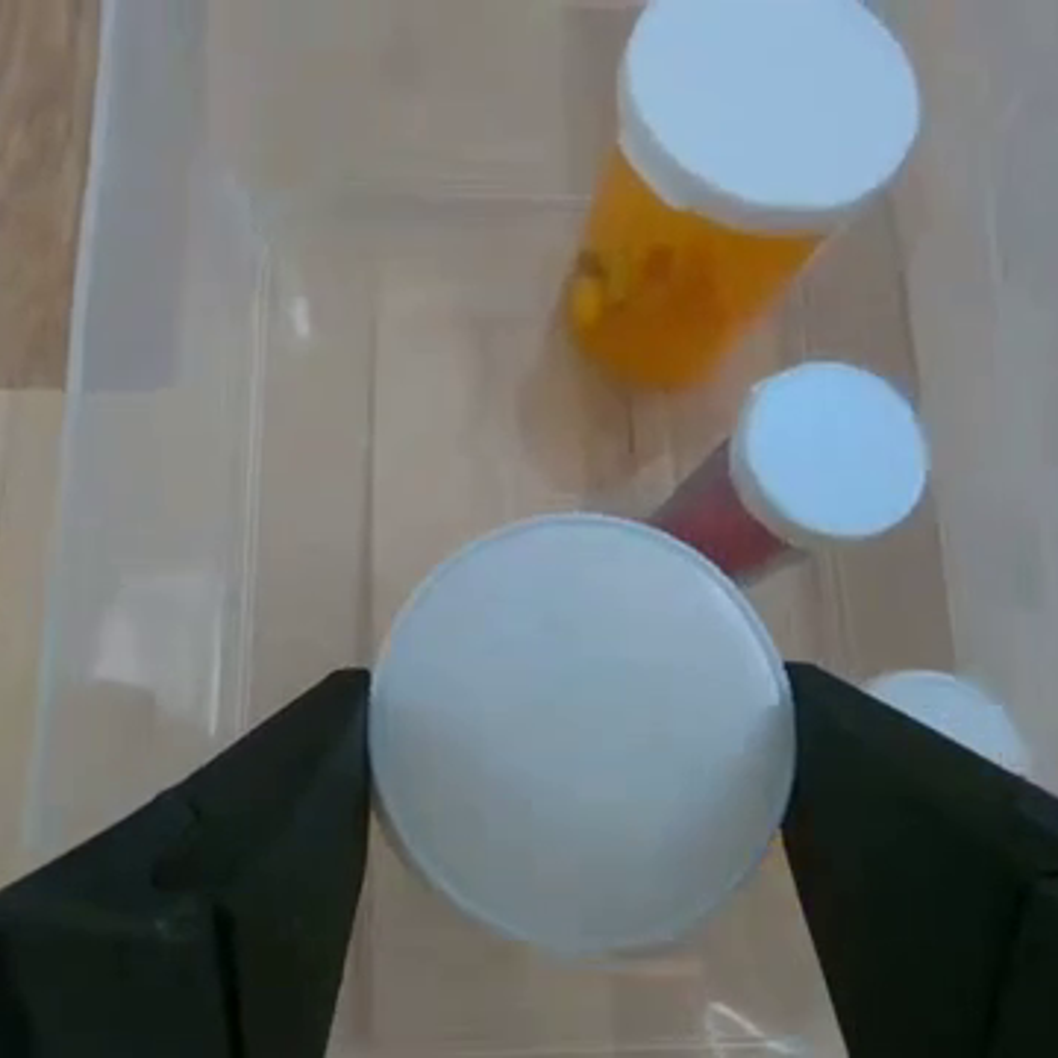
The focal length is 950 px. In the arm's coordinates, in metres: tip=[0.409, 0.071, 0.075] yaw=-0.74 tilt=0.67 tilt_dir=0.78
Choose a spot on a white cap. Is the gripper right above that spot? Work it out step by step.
White cap: pixel (586, 736)
Where the gripper would land: (534, 695)
Offset right in the image: about 0.004 m
Offset up in the image: about -0.006 m
Image right, in the arm's axes = (cos(yaw), sin(yaw)) = (cos(-0.74), sin(-0.74)) = (0.738, -0.674)
Image up, in the arm's axes = (-sin(yaw), cos(yaw)) = (0.674, 0.738)
Move = offset right * image right + offset up * image up = 0.004 * (0.738, -0.674) + (-0.006) * (0.674, 0.738) = (-0.001, -0.007) m
Target = tip + move = (0.409, 0.071) + (-0.001, -0.007) = (0.408, 0.064) m
Distance to move = sqrt((-0.001)^2 + (-0.007)^2) = 0.007 m
Lined up (within 0.02 m)? 0.007 < 0.02, so yes
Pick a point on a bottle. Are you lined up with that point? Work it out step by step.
Bottle: pixel (768, 83)
Where the gripper would land: (534, 695)
Offset right in the image: about 0.037 m
Offset up in the image: about 0.091 m
Image right, in the arm's axes = (cos(yaw), sin(yaw)) = (cos(-0.74), sin(-0.74)) = (0.738, -0.674)
Image up, in the arm's axes = (-sin(yaw), cos(yaw)) = (0.674, 0.738)
Move = offset right * image right + offset up * image up = 0.037 * (0.738, -0.674) + 0.091 * (0.674, 0.738) = (0.089, 0.042) m
Target = tip + move = (0.409, 0.071) + (0.089, 0.042) = (0.498, 0.113) m
Distance to move = sqrt(0.089^2 + 0.042^2) = 0.098 m
Lined up (within 0.02 m)? 0.098 >= 0.02, so no
